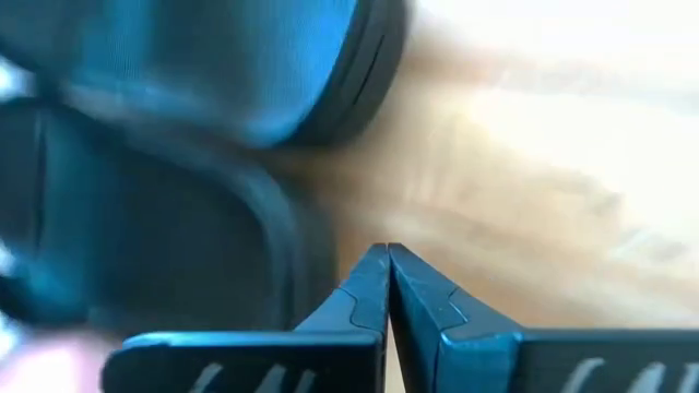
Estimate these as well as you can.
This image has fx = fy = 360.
- Judge whether pixel <622, 93> lies more than 5 centimetres away from the camera.
- Yes.
- What is the distance between the camera and pixel <506, 22>? Tell me briefly.
- Approximately 11.7 centimetres.
- Please give distance of pixel <380, 199> from pixel <498, 121>. Answer in a sentence.
- My estimate is 5.0 centimetres.
- Check which of pixel <76, 195> and pixel <498, 121> is farther from the camera. Answer in a sentence.
- That's pixel <76, 195>.
